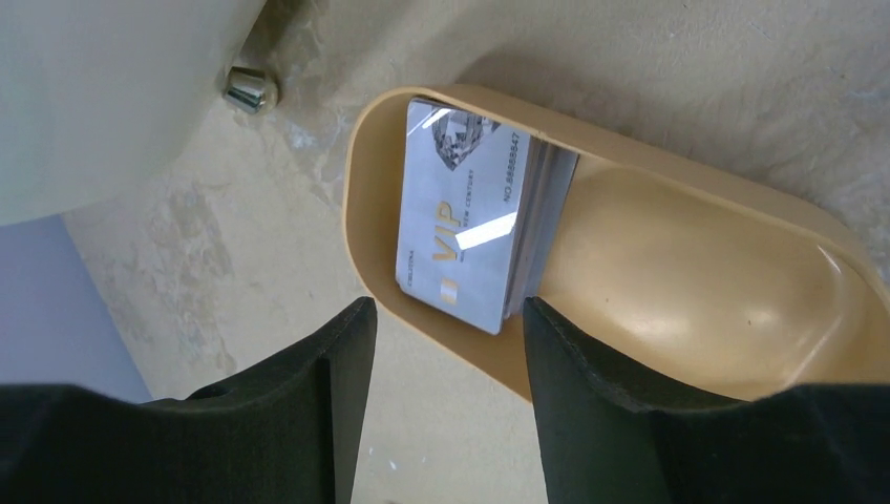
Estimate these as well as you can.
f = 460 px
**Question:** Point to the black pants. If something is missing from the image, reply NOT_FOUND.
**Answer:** NOT_FOUND

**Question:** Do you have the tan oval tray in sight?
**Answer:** yes

